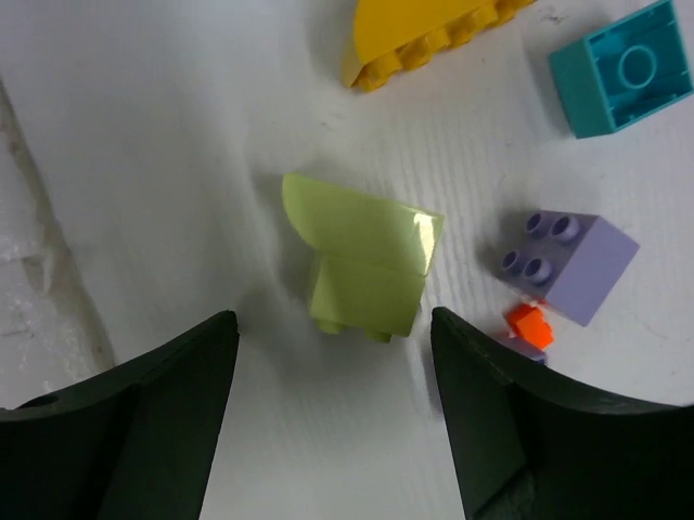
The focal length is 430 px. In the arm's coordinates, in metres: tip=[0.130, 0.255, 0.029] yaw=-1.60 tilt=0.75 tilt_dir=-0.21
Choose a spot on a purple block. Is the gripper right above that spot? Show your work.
Purple block: pixel (563, 261)
Where the gripper would land: (334, 318)
Gap right in the picture ≈ 0.070 m
Gap up in the picture ≈ 0.020 m
Picture right, in the arm's axes = (cos(yaw), sin(yaw)) = (cos(-1.60), sin(-1.60)) = (-0.029, -1.000)
Picture up, in the arm's axes = (-sin(yaw), cos(yaw)) = (1.000, -0.029)
Move = gap right × picture right + gap up × picture up = 0.070 × (-0.029, -1.000) + 0.020 × (1.000, -0.029) = (0.018, -0.071) m
Target = tip + move = (0.130, 0.255) + (0.018, -0.071) = (0.148, 0.184) m
Length of the move = √(0.018² + (-0.071)²) = 0.073 m
Lined up (within 0.02 m)? 0.073 ≥ 0.02, so no
